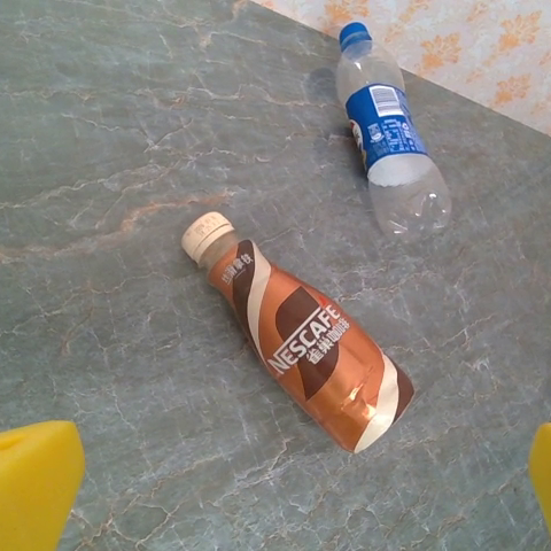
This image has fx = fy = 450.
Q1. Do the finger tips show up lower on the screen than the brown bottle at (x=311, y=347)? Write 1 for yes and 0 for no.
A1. 1

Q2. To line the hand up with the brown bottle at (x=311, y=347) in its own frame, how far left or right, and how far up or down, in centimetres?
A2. Right 0.3 cm, down 7.0 cm

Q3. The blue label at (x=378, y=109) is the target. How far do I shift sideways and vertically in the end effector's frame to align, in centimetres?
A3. Right 6.2 cm, up 3.2 cm

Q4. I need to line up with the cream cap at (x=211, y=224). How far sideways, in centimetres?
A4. Left 5.7 cm

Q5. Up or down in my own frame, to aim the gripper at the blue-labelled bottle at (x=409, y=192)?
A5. Down

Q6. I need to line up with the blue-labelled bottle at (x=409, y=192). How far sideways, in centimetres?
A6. Right 8.3 cm

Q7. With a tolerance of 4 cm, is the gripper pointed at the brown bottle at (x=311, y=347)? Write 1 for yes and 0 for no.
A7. 0

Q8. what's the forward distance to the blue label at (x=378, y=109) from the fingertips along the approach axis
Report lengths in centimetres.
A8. 34.9 cm

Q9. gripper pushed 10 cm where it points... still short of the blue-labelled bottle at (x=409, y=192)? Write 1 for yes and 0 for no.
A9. 1

